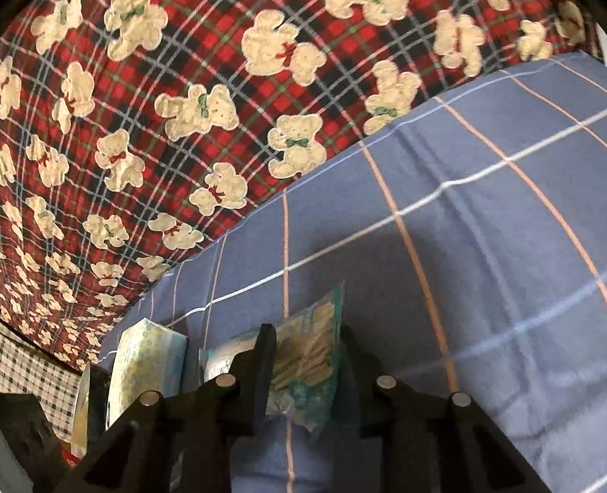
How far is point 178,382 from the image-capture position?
19.3 cm

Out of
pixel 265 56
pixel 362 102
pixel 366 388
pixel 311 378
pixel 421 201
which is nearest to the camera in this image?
pixel 366 388

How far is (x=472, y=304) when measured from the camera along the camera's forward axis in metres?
0.096

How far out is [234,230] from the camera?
0.943 feet

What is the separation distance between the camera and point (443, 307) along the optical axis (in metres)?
0.105

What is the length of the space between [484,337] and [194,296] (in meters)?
0.267

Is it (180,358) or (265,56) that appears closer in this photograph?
(265,56)

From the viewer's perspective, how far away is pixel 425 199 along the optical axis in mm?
145

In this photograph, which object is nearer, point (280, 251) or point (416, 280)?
point (416, 280)

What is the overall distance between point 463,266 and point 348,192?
11.0cm

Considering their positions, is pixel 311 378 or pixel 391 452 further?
pixel 311 378

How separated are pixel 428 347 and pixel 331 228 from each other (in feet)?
0.363

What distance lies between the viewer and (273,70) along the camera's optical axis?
0.588ft

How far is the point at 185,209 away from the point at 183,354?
0.536 feet

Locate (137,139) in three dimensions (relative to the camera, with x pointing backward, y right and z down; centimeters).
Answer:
(-19.5, -16.1, -10.8)

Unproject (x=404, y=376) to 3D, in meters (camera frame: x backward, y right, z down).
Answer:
(-0.098, 0.046, 0.058)

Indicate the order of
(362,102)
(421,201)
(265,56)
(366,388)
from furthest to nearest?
1. (362,102)
2. (265,56)
3. (421,201)
4. (366,388)

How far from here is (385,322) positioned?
0.394ft

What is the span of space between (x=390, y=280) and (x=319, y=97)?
0.171m

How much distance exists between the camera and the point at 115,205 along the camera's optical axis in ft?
0.789

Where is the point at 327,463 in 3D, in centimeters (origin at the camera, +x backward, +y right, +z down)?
(-9.1, 1.2, 10.5)

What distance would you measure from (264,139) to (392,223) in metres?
0.150

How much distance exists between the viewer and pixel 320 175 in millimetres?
234
